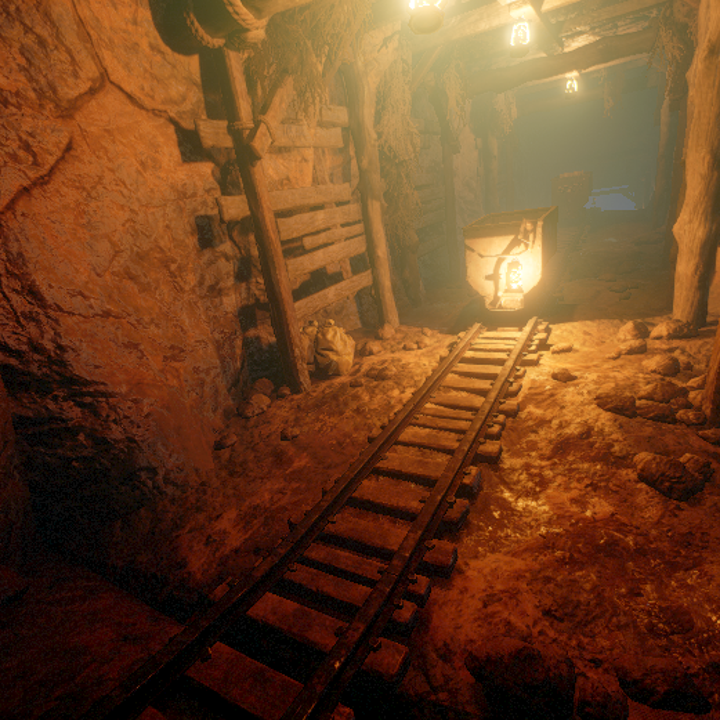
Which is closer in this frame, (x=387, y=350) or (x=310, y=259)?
(x=310, y=259)

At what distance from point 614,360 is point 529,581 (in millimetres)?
3562

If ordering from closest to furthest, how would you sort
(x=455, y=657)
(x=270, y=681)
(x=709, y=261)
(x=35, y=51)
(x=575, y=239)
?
(x=270, y=681)
(x=455, y=657)
(x=35, y=51)
(x=709, y=261)
(x=575, y=239)

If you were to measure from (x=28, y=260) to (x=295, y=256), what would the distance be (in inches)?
135

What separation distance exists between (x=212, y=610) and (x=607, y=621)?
6.56 feet

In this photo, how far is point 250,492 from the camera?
12.1 feet

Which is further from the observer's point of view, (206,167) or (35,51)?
(206,167)

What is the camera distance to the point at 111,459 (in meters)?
3.55

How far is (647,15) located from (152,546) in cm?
1186

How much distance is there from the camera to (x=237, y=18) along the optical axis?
377 cm

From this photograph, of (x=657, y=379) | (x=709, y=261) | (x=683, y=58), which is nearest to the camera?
(x=657, y=379)

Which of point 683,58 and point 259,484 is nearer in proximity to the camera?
point 259,484

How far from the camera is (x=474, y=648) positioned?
204 centimetres

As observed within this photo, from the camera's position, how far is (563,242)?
11.6 metres

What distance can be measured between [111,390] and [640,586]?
3.87 meters

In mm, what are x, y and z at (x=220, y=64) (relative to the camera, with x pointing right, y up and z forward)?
(-1352, 2849, 4344)

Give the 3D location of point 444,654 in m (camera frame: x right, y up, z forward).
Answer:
(0.42, -1.49, 2.19)

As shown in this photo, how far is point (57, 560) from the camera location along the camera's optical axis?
3.31 metres

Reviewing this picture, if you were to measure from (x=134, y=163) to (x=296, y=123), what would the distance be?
234cm

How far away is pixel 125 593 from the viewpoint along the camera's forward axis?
9.76 ft

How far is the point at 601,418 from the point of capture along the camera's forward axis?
3.77m

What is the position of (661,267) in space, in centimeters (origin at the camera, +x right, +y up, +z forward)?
(577, 177, 861)

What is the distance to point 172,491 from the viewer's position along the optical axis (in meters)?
3.73
